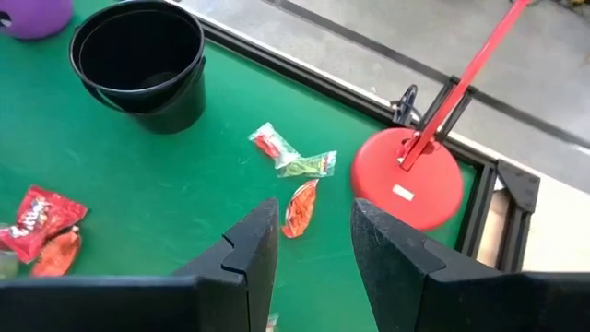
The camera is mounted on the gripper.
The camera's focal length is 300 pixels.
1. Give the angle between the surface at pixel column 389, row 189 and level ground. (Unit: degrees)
Around 5°.
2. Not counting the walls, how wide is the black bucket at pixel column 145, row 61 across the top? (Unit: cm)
Around 13.8 centimetres.
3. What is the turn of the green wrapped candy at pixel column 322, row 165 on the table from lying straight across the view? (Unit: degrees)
Around 3°.
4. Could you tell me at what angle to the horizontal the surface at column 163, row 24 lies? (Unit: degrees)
Around 84°.
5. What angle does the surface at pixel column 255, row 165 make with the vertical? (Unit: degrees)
Around 90°.
